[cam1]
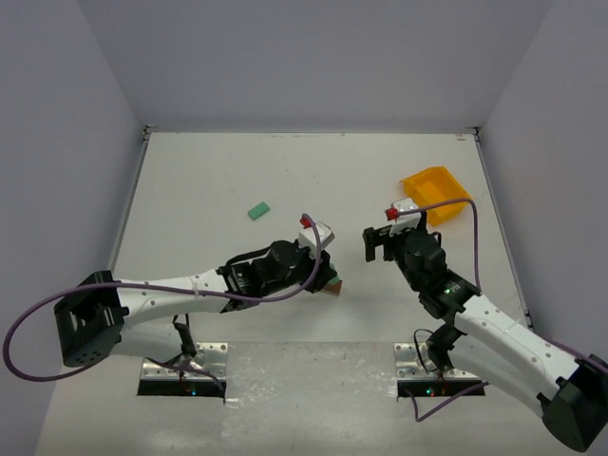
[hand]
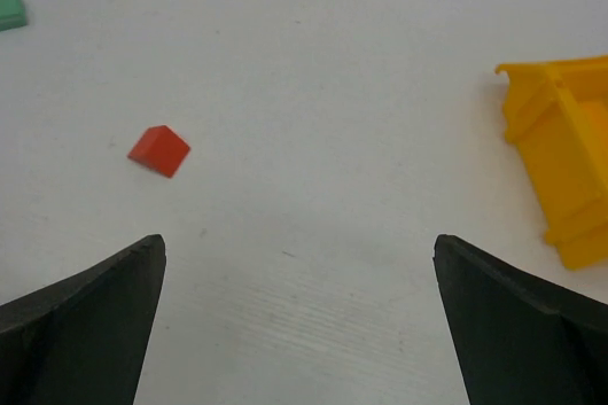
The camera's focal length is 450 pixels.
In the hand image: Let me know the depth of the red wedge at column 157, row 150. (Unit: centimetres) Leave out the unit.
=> 31.8
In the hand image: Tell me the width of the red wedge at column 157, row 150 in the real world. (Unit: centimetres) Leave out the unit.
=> 3.3
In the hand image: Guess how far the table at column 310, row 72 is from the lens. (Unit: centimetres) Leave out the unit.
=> 37.7
